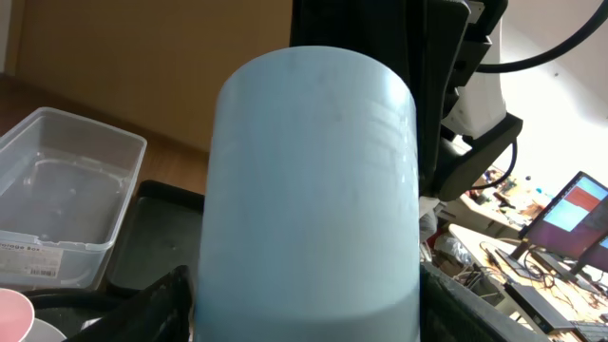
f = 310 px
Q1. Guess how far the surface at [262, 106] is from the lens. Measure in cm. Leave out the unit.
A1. 8.3

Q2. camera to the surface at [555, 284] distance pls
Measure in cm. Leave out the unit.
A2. 143.3

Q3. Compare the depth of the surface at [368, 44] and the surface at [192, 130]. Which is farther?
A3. surface at [192, 130]

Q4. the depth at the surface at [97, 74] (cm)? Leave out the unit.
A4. 80.6

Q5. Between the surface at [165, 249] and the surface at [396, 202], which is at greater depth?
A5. surface at [165, 249]

